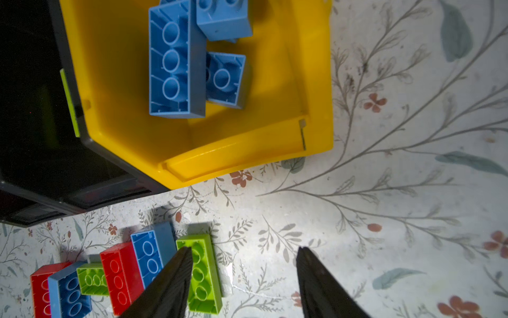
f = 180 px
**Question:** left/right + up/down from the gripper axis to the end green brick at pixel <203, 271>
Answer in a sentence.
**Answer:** To line the gripper up with the end green brick at pixel <203, 271> in its own frame, it should move 4.0 centimetres to the left and 7.1 centimetres down.

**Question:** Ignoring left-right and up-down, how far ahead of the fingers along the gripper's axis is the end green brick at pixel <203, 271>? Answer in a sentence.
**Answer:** For the fingertips to be even with the end green brick at pixel <203, 271>, the arm must advance 3.8 centimetres.

